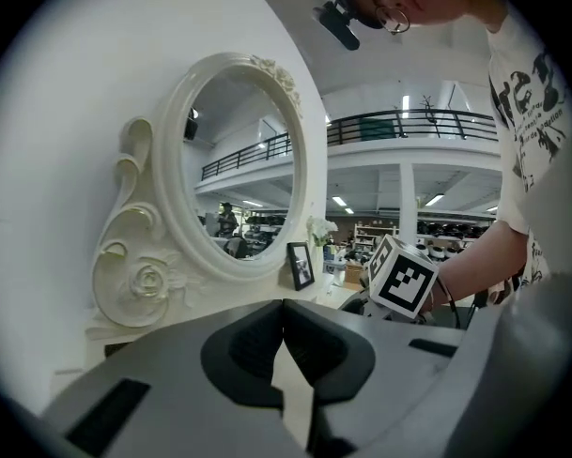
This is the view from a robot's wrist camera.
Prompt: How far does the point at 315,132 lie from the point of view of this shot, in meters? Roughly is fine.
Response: 0.70 m

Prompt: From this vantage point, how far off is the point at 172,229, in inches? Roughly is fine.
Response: 7 in

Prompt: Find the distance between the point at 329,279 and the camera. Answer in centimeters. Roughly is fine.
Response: 61 cm

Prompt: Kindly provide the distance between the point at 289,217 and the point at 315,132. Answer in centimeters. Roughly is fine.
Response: 53 cm

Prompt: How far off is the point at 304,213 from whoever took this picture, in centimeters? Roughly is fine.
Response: 58 cm

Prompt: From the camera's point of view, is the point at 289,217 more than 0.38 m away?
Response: yes

